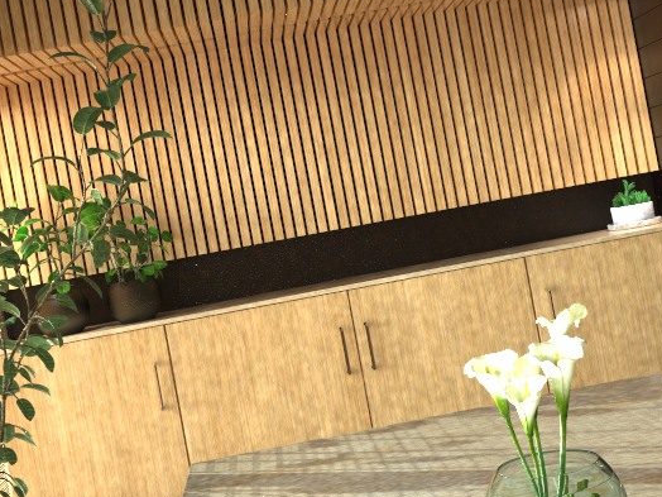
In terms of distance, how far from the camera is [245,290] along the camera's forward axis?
325 inches

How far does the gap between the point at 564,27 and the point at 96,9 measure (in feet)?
13.3

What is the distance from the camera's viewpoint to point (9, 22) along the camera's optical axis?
680cm

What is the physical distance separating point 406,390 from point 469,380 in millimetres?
432

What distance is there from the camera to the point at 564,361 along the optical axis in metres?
2.25

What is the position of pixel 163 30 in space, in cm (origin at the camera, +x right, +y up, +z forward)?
(-104, 135, 691)

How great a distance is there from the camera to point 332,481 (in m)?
3.55

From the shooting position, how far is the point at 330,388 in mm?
7504

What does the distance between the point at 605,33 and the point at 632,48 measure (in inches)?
8.9

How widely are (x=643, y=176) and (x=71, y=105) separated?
14.0 feet

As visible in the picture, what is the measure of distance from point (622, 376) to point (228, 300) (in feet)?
9.29

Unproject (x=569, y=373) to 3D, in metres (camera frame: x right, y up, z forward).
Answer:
(0.48, -0.25, 2.27)

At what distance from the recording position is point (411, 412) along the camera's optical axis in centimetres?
755

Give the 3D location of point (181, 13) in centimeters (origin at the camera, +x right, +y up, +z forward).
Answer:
(-93, 145, 687)

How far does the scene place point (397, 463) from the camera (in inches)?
143

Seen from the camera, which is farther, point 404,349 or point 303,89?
point 303,89

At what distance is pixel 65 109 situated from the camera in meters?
7.95

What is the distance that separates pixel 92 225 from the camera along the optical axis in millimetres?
7632

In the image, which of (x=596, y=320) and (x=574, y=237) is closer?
(x=596, y=320)

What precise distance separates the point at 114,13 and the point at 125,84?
1172mm
